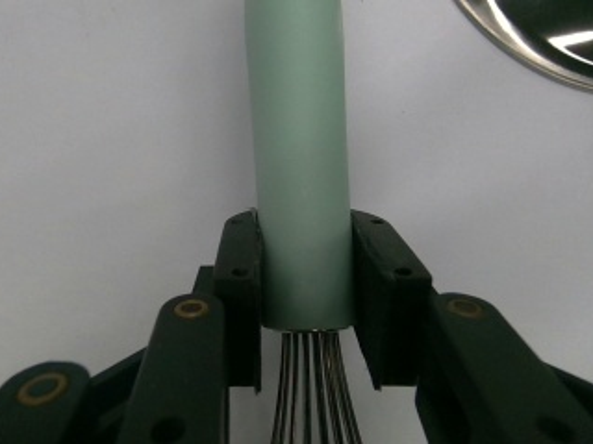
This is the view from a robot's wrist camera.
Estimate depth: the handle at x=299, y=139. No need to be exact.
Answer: 9 centimetres
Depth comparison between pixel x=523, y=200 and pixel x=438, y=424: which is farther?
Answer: pixel x=523, y=200
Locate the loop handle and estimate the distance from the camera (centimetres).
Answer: I can't spot any loop handle.
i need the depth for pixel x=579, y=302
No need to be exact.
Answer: 14 centimetres
